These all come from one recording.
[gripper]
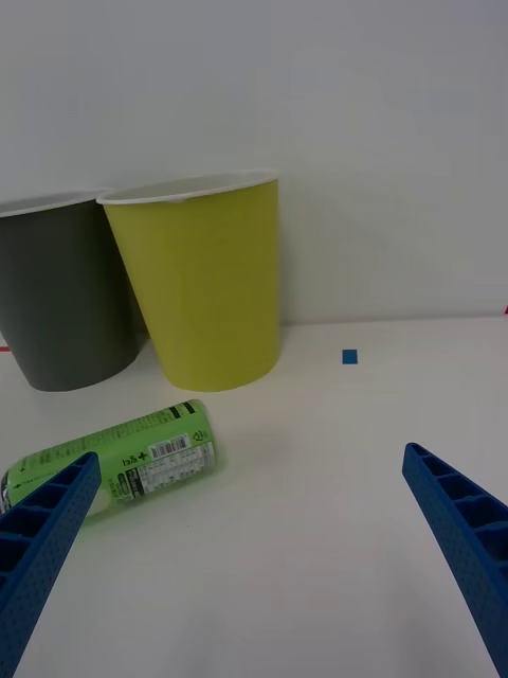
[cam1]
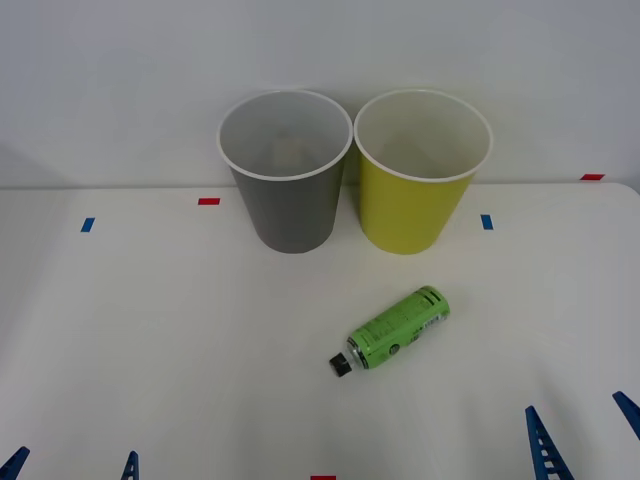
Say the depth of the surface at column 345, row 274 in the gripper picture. 59 cm
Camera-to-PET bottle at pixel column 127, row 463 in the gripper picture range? 33 cm
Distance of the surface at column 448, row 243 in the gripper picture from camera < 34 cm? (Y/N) N
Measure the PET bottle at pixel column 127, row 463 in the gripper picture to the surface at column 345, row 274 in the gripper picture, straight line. 40 cm
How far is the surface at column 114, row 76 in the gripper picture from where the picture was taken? 51 cm
